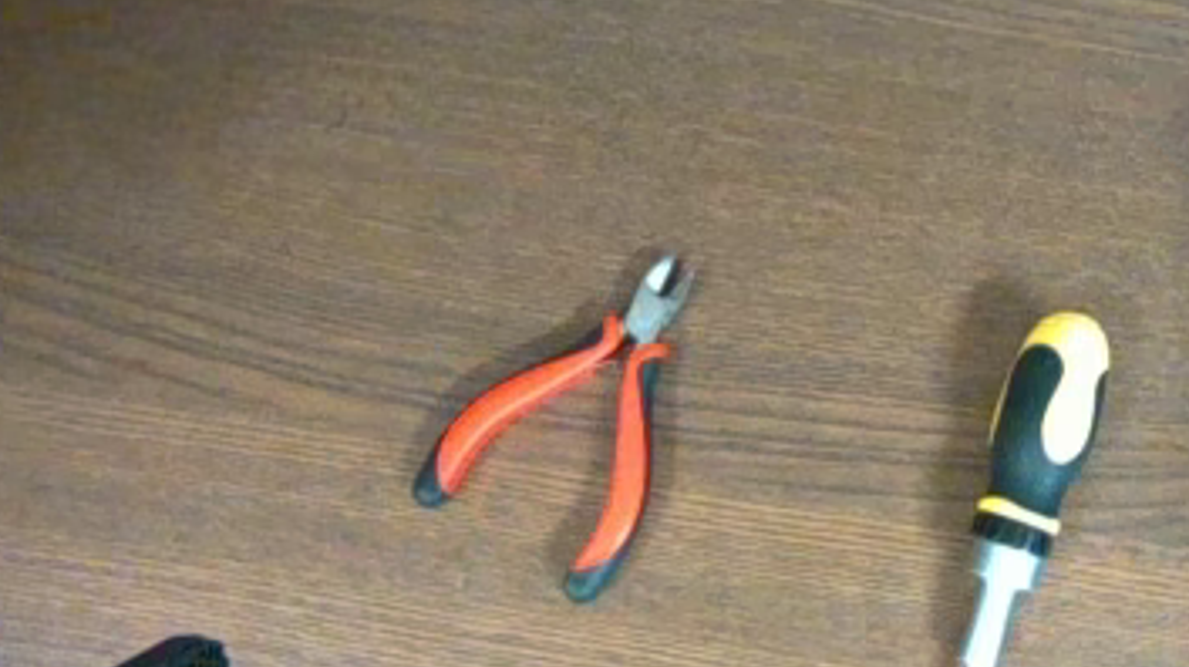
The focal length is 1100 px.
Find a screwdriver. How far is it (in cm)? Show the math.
Pixel: (1035, 490)
Edges: (980, 495), (1058, 518)
Apparent size = √((1058 − 980)² + (518 − 495)²) = 81 px
Real size ≈ 2.3 cm
Depth = focal length × real size ÷ apparent size = 1100 × 2.3 ÷ 81 = 31.2 cm
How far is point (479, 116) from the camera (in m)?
0.379
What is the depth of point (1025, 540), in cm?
31.9
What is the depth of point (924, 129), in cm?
38.0
